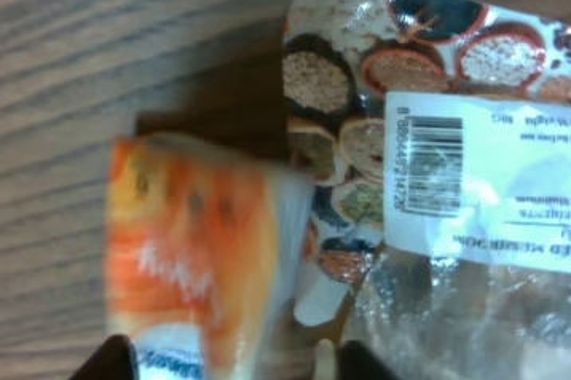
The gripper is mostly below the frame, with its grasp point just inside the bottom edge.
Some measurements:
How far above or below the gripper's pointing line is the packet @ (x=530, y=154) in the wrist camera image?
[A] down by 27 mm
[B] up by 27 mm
B
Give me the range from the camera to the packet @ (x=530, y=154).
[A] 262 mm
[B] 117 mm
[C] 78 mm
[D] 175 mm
B
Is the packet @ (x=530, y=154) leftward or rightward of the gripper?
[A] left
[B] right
B
